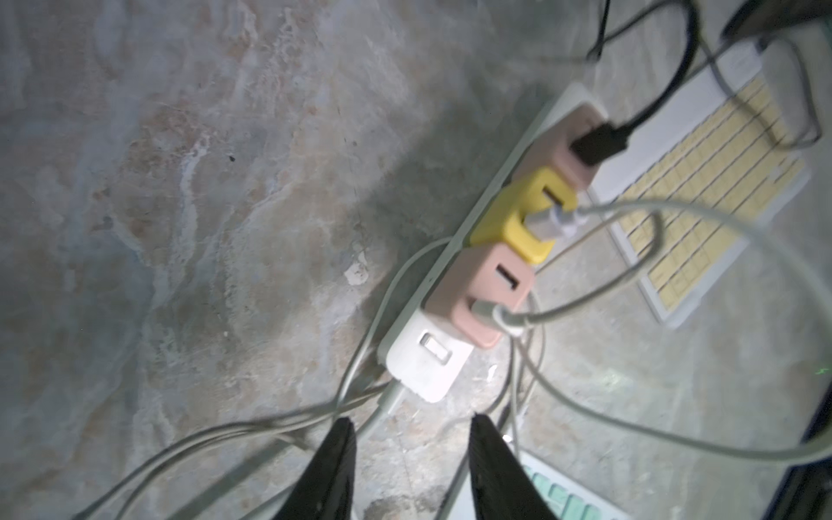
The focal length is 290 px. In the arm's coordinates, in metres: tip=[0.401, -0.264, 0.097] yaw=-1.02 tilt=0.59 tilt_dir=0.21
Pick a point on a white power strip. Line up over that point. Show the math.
White power strip: at (423, 359)
Going straight down, the gripper lands at: (379, 364)
Error right in the image ≈ 0.019 m
Error up in the image ≈ 0.008 m
Image right, in the arm's axes = (cos(yaw), sin(yaw)) = (cos(-1.02), sin(-1.02)) = (0.523, -0.852)
Image up, in the arm's axes = (-sin(yaw), cos(yaw)) = (0.852, 0.523)
Move = error right * image right + error up * image up = 0.019 * (0.523, -0.852) + 0.008 * (0.852, 0.523) = (0.017, -0.012) m
Target = tip + move = (0.401, -0.264) + (0.017, -0.012) = (0.418, -0.276) m
Distance to move = sqrt(0.017^2 + (-0.012)^2) = 0.021 m
Lined up already (within 0.02 m)? 0.021 >= 0.02, so no
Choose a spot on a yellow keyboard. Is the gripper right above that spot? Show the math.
Yellow keyboard: at (702, 188)
Going straight down, the gripper lands at: (379, 364)
Error right in the image ≈ 0.286 m
Error up in the image ≈ 0.127 m
Image right, in the arm's axes = (cos(yaw), sin(yaw)) = (cos(-1.02), sin(-1.02)) = (0.523, -0.852)
Image up, in the arm's axes = (-sin(yaw), cos(yaw)) = (0.852, 0.523)
Move = error right * image right + error up * image up = 0.286 * (0.523, -0.852) + 0.127 * (0.852, 0.523) = (0.258, -0.177) m
Target = tip + move = (0.401, -0.264) + (0.258, -0.177) = (0.659, -0.441) m
Distance to move = sqrt(0.258^2 + (-0.177)^2) = 0.313 m
Lined up (within 0.02 m)? 0.313 >= 0.02, so no
